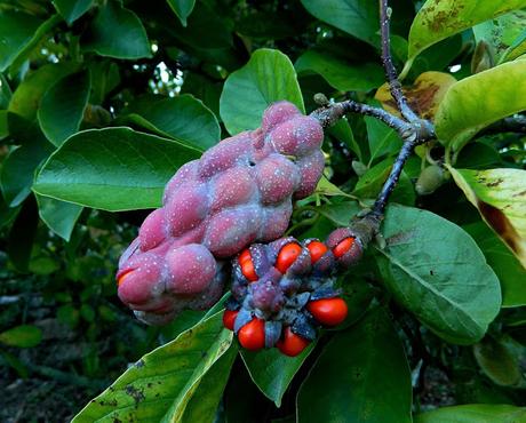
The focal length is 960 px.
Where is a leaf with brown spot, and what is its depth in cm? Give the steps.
Position in the image: (420, 94)
Edges: (382, 104), (455, 81)
Span in the image = √((455 − 382)² + (104 − 81)²) = 77 px
Real span ≈ 2.9 cm
Depth = focal length × real span / span in the image = 960 × 2.9 / 77 = 36.2 cm
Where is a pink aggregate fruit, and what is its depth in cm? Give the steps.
Position in the image: (220, 214)
Edges: (128, 305), (313, 118)
Span in the image = √((313 − 128)² + (305 − 118)²) = 263 px
Real span ≈ 7.7 cm
Depth = focal length × real span / span in the image = 960 × 7.7 / 263 = 28.1 cm
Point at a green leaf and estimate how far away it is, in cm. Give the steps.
Position in the image: (112, 169)
Edges: (37, 177), (198, 157)
Span in the image = √((198 − 37)² + (177 − 157)²) = 162 px
Real span ≈ 5.9 cm
Depth = focal length × real span / span in the image = 960 × 5.9 / 162 = 35.0 cm
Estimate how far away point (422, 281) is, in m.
0.30
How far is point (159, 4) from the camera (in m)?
0.47
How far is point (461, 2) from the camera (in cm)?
32.6
